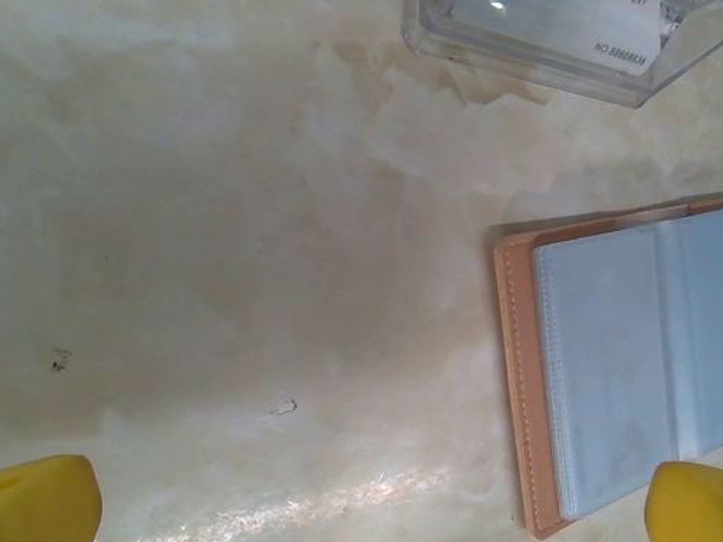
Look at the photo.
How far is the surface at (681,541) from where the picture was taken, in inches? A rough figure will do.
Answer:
3 inches
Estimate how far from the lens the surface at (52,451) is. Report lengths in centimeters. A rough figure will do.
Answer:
13 centimeters
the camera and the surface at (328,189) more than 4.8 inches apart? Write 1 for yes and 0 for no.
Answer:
1
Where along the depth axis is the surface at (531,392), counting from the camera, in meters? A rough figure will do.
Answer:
0.18 meters
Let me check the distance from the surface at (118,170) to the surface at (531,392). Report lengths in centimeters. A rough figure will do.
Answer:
14 centimeters
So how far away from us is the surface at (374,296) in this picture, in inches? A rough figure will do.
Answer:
6 inches
